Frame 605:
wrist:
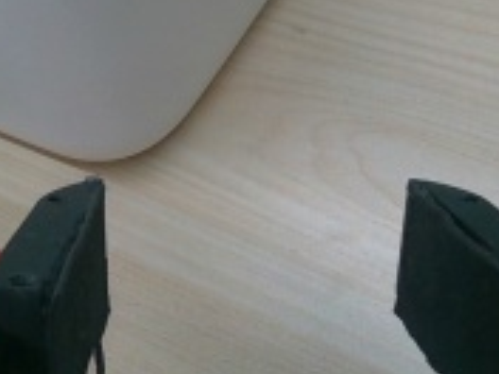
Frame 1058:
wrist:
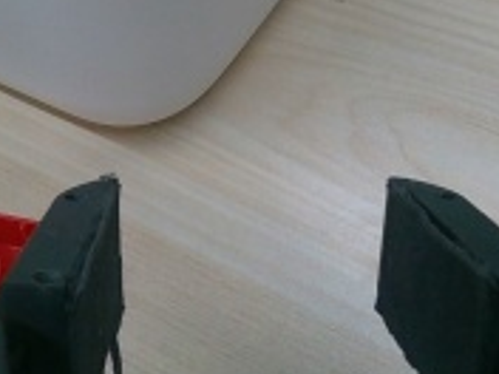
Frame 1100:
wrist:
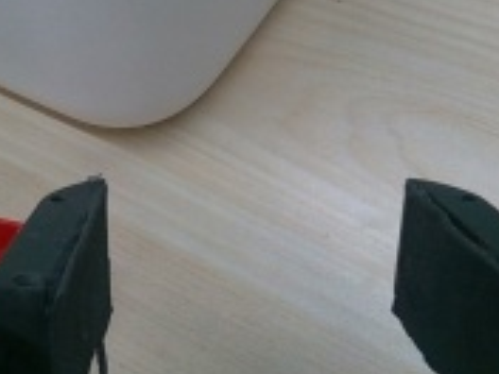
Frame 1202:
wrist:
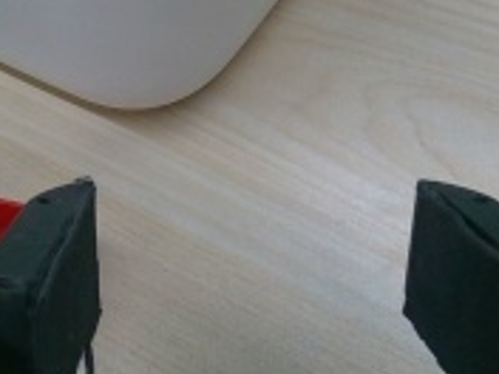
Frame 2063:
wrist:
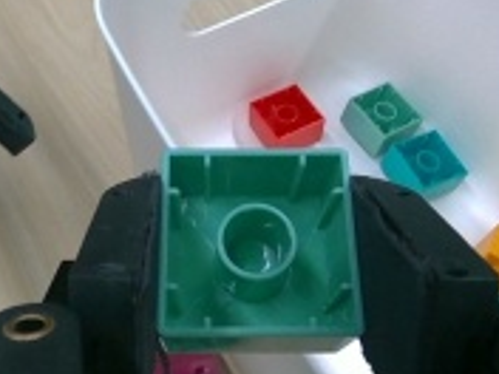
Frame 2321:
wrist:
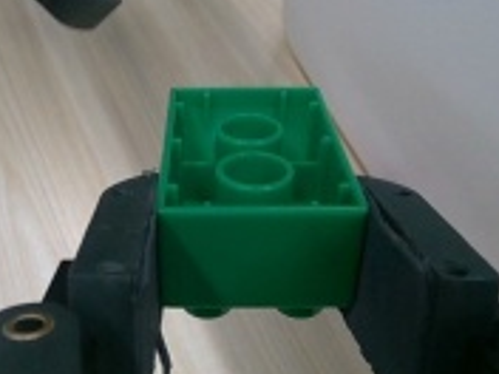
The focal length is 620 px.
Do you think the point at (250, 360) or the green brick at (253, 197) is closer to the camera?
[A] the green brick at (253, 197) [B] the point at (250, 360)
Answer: [A]
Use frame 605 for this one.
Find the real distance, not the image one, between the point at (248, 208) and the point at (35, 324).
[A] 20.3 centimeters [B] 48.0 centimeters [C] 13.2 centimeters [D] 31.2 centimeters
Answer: [C]
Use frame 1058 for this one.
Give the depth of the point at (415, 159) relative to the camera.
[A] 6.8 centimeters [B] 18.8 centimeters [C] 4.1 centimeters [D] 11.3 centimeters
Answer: [B]
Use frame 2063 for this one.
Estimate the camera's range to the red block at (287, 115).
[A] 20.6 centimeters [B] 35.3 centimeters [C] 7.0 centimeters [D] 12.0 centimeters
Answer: [B]
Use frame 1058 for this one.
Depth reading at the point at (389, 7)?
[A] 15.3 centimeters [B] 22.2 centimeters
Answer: [B]
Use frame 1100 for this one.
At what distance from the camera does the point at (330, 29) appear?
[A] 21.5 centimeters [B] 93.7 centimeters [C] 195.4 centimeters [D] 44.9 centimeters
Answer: [A]
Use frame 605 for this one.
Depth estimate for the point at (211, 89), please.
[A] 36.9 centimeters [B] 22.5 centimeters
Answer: [B]
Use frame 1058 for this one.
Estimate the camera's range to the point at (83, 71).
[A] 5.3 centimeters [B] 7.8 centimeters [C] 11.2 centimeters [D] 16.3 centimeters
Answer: [D]
